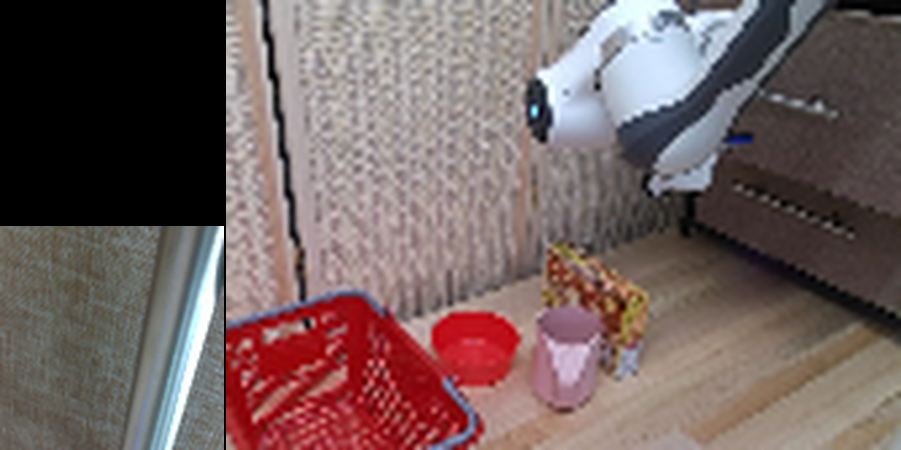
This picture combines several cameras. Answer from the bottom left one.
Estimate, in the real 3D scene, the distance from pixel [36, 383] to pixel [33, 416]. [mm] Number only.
13

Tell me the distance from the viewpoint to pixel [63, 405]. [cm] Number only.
11.5

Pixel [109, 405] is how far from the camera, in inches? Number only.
4.4

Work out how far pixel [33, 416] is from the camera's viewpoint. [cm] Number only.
12.0

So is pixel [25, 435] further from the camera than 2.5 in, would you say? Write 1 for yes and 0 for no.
1

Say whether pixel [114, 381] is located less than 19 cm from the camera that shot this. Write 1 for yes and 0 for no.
1

